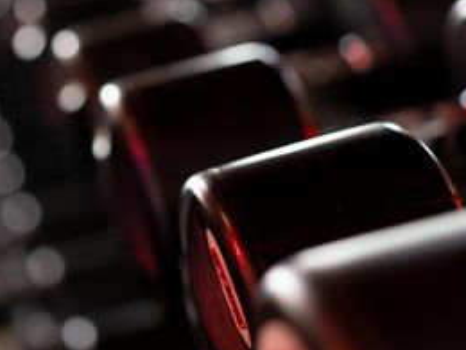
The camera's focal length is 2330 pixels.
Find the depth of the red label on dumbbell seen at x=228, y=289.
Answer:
It's about 1.097 metres away.
